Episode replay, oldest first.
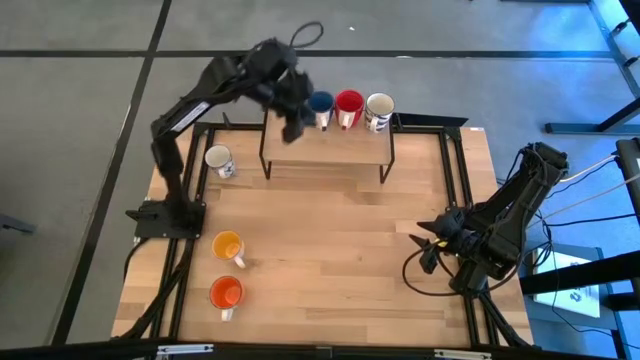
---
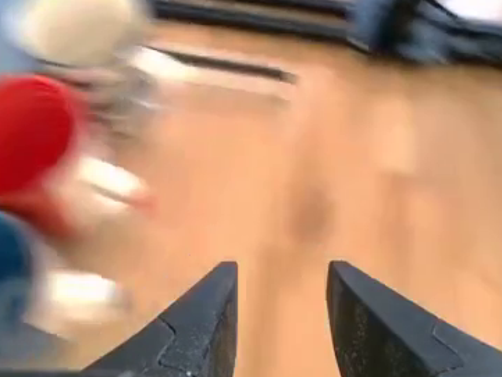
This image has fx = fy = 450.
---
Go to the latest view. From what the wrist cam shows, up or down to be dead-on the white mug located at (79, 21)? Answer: up
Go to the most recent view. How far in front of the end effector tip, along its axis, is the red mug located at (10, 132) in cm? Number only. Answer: 18.9
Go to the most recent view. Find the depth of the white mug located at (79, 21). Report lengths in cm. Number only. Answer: 29.4
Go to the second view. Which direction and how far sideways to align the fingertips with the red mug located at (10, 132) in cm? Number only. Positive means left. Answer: +15.8
